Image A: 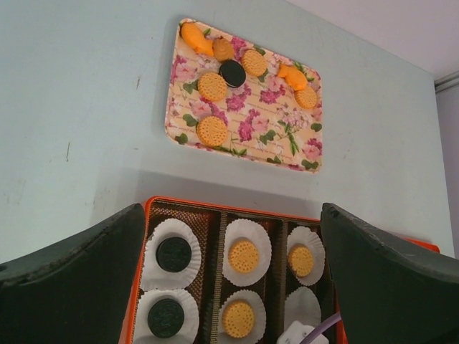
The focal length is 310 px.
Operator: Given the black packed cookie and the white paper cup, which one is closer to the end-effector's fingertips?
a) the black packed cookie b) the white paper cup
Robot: b
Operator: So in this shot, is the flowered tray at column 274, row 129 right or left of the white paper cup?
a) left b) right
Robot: b
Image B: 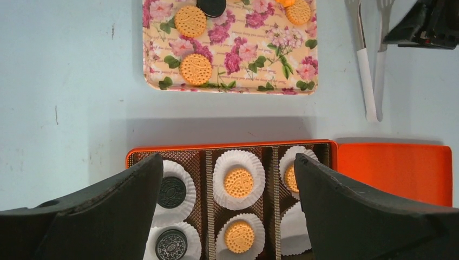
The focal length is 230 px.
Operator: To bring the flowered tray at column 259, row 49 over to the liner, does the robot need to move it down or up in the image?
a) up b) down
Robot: b
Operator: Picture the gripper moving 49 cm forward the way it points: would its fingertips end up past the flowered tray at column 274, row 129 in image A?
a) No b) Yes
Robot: b
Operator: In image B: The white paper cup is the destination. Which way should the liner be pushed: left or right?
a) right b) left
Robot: a
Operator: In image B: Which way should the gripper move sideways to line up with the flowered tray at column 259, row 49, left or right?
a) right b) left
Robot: a
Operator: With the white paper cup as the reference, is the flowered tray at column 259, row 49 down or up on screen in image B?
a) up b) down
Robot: a
